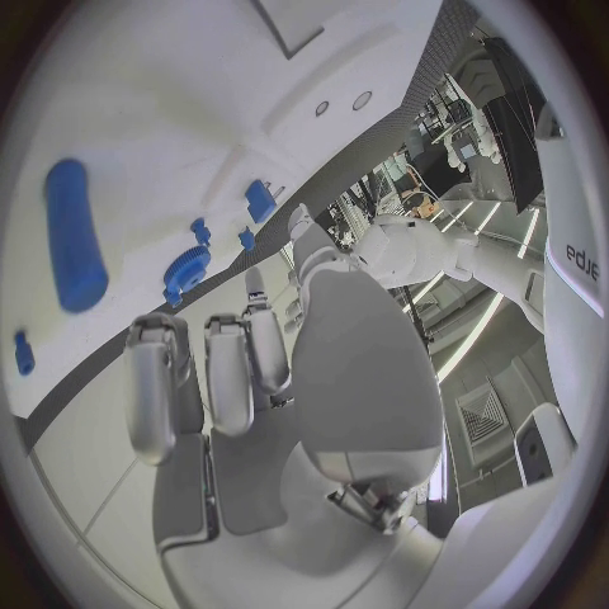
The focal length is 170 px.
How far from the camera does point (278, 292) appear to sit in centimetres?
130.3

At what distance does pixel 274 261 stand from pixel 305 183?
1.07m

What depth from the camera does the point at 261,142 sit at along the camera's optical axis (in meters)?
0.10

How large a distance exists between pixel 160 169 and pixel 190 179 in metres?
0.03

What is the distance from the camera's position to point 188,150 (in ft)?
0.22

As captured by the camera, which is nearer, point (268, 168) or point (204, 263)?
point (268, 168)

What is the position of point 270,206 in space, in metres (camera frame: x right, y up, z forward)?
(-0.024, 0.068, 0.138)

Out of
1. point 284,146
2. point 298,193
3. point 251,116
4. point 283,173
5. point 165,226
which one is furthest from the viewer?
point 298,193

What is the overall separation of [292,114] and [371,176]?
0.69 meters

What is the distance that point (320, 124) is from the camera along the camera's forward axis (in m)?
0.12

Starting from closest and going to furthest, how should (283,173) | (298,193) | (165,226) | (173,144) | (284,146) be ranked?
1. (173,144)
2. (165,226)
3. (284,146)
4. (283,173)
5. (298,193)

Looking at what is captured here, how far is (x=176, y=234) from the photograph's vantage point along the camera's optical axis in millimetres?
122

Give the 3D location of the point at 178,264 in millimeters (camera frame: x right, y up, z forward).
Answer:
(-128, 34, 154)

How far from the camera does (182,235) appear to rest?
5.12 inches

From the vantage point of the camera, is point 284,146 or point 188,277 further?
point 188,277

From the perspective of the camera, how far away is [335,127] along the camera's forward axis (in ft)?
0.45

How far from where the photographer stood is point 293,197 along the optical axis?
285 mm

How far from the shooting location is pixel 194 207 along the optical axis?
0.11 m

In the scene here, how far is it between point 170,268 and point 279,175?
0.14 metres

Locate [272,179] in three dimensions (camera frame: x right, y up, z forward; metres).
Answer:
(-0.028, 0.105, 0.160)

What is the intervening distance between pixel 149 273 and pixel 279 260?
1.24 m

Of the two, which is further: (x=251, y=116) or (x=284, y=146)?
(x=284, y=146)
